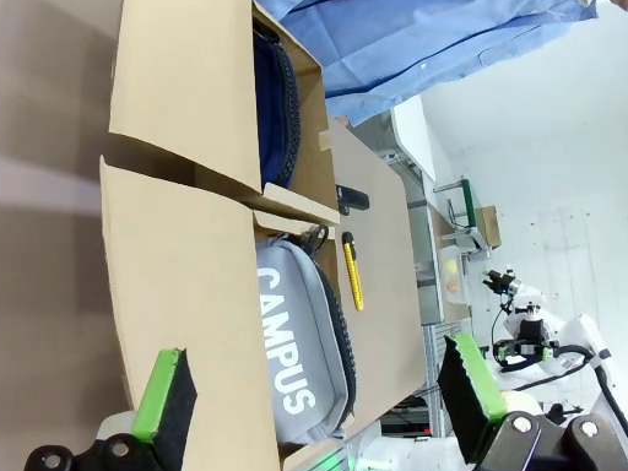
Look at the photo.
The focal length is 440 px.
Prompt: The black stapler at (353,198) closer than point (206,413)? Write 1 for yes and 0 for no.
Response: 0

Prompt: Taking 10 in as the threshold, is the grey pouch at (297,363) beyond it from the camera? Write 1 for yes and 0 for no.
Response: 1

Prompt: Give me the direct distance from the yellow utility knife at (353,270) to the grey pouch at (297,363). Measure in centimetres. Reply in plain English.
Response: A string stretched from the yellow utility knife at (353,270) to the grey pouch at (297,363) would measure 42.0 cm.

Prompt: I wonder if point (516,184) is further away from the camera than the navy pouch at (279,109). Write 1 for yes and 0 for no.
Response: 1

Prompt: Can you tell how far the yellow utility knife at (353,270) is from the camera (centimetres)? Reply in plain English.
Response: The z-distance from the camera to the yellow utility knife at (353,270) is 80.8 cm.

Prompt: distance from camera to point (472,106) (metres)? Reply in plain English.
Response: Point (472,106) lies at roughly 2.890 m from the camera.

